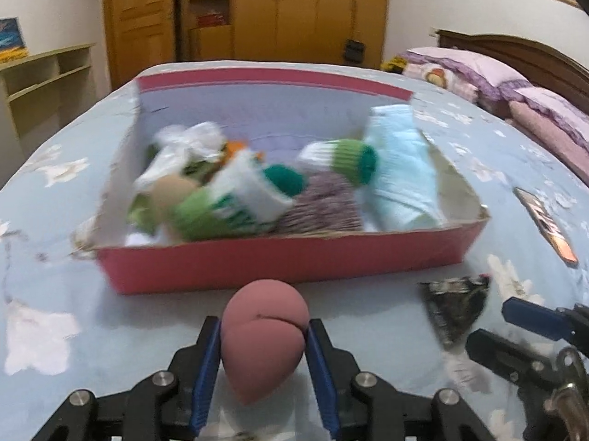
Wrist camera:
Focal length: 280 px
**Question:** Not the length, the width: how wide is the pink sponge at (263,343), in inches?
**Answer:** Roughly 1.3 in.

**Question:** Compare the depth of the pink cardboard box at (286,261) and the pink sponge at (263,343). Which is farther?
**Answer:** The pink cardboard box is deeper.

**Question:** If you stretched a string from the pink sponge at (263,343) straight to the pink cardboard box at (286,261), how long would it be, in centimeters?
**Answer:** Somewhere around 6.4 cm.

